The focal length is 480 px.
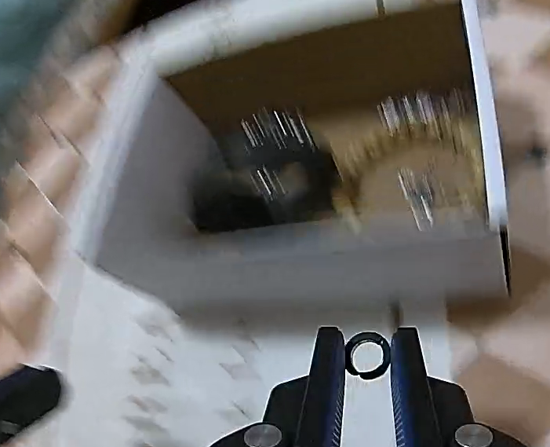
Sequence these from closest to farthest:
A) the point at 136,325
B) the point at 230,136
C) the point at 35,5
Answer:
the point at 136,325 → the point at 230,136 → the point at 35,5

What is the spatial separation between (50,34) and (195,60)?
1.503 ft

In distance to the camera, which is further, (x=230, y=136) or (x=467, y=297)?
(x=230, y=136)

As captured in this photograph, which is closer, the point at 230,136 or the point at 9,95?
the point at 230,136

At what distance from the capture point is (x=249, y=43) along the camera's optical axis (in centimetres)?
23.7

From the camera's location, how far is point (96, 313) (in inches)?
11.68

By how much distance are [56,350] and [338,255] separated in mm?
234

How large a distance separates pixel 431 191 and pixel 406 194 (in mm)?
13

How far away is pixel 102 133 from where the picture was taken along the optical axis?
39.3cm

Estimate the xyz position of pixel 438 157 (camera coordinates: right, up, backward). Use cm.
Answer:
(8.1, 3.3, -23.1)

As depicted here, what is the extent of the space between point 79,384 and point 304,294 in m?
0.170

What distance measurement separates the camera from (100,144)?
0.386 m

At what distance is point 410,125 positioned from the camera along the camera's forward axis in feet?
0.795

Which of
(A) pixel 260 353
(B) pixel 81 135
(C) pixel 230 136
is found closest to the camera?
(A) pixel 260 353

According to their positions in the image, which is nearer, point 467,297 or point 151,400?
point 467,297

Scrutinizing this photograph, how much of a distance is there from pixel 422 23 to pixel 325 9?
0.482 ft

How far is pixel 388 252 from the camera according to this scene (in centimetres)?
15.8

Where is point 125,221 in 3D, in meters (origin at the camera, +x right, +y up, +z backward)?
(-0.076, 0.001, -0.237)

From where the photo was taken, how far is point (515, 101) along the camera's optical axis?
8.87 inches

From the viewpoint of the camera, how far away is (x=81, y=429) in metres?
0.261

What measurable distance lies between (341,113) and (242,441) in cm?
21.8

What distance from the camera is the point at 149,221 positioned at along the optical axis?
0.831 ft

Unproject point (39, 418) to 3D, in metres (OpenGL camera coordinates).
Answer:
(-0.097, -0.076, -0.167)
